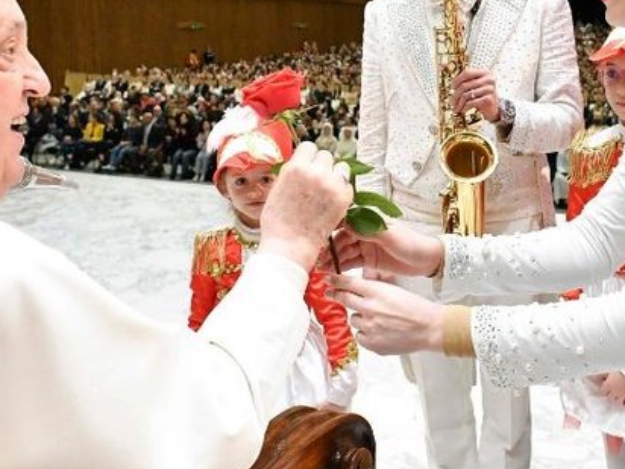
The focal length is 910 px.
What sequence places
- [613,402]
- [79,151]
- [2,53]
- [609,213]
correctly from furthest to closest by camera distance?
[79,151] → [613,402] → [609,213] → [2,53]

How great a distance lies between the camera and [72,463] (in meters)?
1.12

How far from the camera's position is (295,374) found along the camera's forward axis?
9.17ft

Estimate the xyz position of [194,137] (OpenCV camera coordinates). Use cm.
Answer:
(-137, -114, 1059)

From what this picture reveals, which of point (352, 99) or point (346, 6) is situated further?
point (346, 6)

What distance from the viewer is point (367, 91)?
2.92 metres

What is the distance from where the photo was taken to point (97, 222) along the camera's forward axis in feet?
27.0

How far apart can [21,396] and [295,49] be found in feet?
90.8

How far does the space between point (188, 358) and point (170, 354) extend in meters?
0.04

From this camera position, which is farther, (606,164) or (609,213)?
(606,164)

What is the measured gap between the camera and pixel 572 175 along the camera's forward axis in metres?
2.71

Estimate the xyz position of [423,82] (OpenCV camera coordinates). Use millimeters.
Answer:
(346, -470, 2764)

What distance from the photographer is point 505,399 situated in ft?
8.96

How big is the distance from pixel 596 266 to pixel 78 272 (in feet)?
3.62

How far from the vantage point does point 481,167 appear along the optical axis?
2.52 m

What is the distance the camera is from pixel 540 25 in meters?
2.72

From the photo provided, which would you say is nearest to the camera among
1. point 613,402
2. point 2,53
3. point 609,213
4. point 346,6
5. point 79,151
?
point 2,53

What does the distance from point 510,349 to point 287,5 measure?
27513 millimetres

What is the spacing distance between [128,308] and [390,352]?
0.56 m

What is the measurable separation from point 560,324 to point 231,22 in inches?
989

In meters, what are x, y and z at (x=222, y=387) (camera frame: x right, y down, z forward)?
(-0.12, 0.21, 1.25)

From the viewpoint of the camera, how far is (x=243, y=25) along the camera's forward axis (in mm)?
26039

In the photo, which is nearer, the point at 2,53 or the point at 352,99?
the point at 2,53
